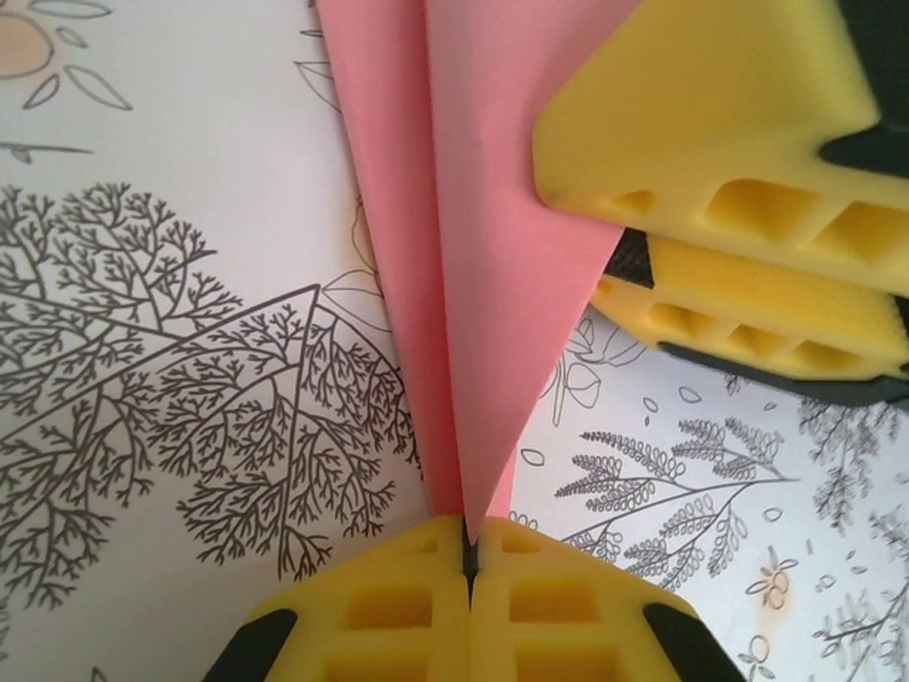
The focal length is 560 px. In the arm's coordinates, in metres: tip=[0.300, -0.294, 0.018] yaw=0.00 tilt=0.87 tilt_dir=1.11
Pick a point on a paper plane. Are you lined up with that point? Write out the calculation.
Paper plane: pixel (476, 284)
Going straight down, the gripper lands at: (456, 543)
Offset right in the picture: about -0.006 m (as if seen from straight overhead; perspective puts the point's pixel right of the landing spot)
Offset up in the picture: about 0.040 m
Picture right, in the arm's axes = (cos(yaw), sin(yaw)) = (cos(0.00), sin(0.00)) = (1.000, 0.000)
Picture up, in the arm's axes = (-sin(yaw), cos(yaw)) = (0.000, 1.000)
Move = offset right * picture right + offset up * picture up = -0.006 * (1.000, 0.000) + 0.040 * (0.000, 1.000) = (-0.006, 0.040) m
Goal = tip + move = (0.300, -0.294) + (-0.006, 0.040) = (0.294, -0.254) m
Distance to move = sqrt((-0.006)^2 + 0.040^2) = 0.040 m
Lined up (within 0.02 m)? 0.040 >= 0.02, so no
